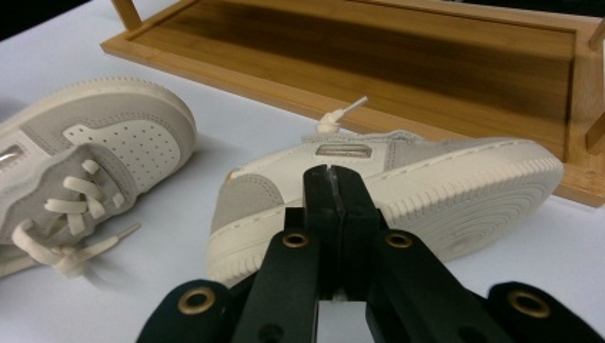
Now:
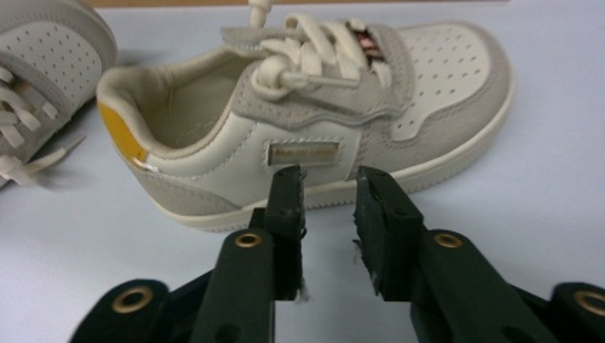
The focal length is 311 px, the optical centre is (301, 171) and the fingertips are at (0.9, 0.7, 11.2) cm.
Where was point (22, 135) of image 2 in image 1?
[84, 222]
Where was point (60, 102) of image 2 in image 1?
[129, 191]
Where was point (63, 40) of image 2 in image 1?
[154, 137]
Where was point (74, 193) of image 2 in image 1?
[116, 295]
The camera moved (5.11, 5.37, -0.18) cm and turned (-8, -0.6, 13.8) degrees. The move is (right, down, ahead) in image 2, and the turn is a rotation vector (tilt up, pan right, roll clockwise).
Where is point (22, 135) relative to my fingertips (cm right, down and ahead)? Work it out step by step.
In image 1: (84, 222)
Lens distortion: small
Without the rotation = (84, 222) rotated by (8, 0.6, -13.8) degrees = (107, 226)
Shift in y = 226 - 135 = 91 px
Pixels from centre = 226 - 171 = 55 px
Depth = (focal length × move down - pixels from centre × move ahead) / shift = (311 × 5.37 - 55 × (-0.18)) / 91 = (1670.07 - (-9.9)) / 91 = 1679.97 / 91 = 18.5 cm
Right of the camera ≈ -16.8 cm
Down from the camera ≈ -2.2 cm
Offset = (right, down, depth) - fingertips = (-16.8, -2.2, 18.5) - (0.9, 0.7, 11.2) = (-17.7, -2.9, 7.3) cm
Would the fingertips close on that exact spot? no
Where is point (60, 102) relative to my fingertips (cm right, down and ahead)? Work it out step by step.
In image 1: (129, 191)
Lens distortion: small
Without the rotation = (129, 191) rotated by (8, 0.6, -13.8) degrees = (139, 188)
Shift in y = 188 - 102 = 86 px
Pixels from centre = 188 - 171 = 17 px
Depth = (focal length × move down - pixels from centre × move ahead) / shift = (311 × 5.37 - 17 × (-0.18)) / 86 = (1670.07 - (-3.06)) / 86 = 1673.13 / 86 = 19.5 cm
Right of the camera ≈ -15.3 cm
Down from the camera ≈ -4.3 cm
Offset = (right, down, depth) - fingertips = (-15.3, -4.3, 19.5) - (0.9, 0.7, 11.2) = (-16.2, -5.0, 8.3) cm
Would the fingertips close on that exact spot? no
